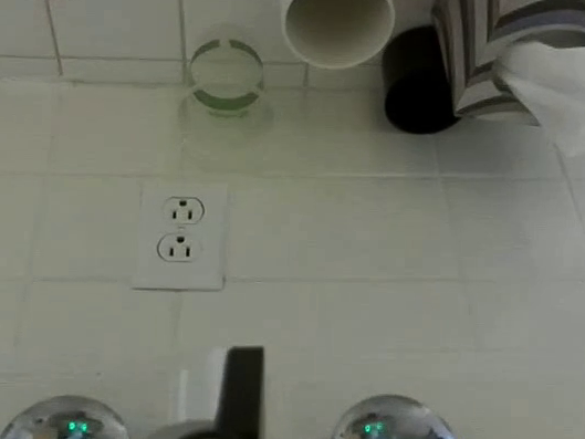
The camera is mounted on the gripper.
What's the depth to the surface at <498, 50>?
58.0 centimetres

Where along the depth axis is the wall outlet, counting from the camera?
64.1 centimetres

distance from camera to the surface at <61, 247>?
63.1 centimetres

